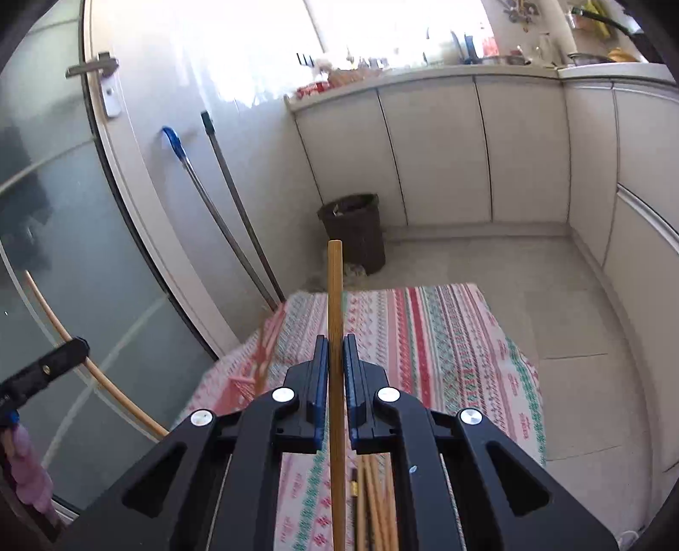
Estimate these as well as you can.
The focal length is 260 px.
Between the patterned tablecloth seen at <448, 339> and the spot at pixel <457, 138>, how far is it? -> 86.7 cm
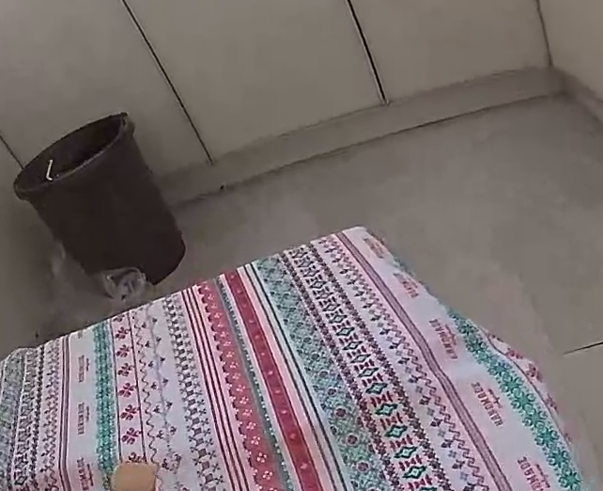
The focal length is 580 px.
Between the spot at pixel <338, 11> and the cloth-covered counter seen at <334, 411>, how far is it? -> 92.3 cm
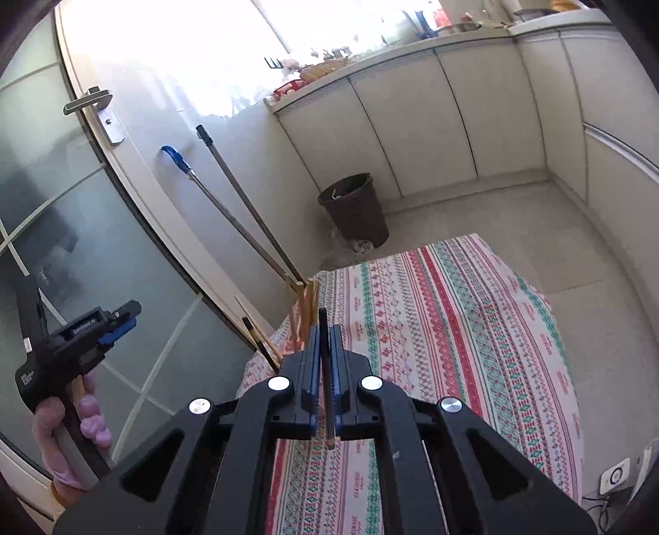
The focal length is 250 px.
Between the spot at pixel <398, 317> and the spot at pixel <374, 367>, how far is it? -> 10.4 cm
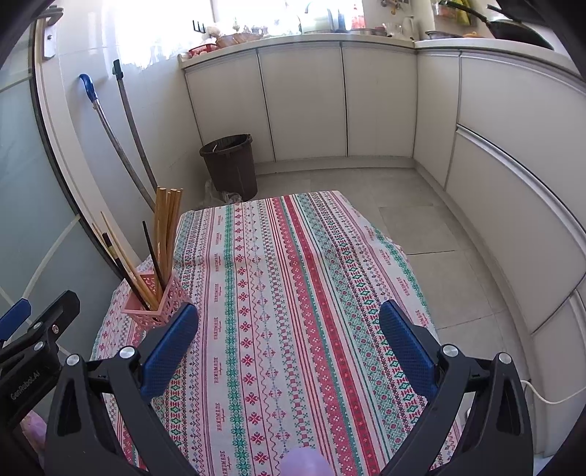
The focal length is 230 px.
Between the cloth seen at <293, 293> and the chopsticks seen at <166, 227>, how far is it? -> 22.0 cm
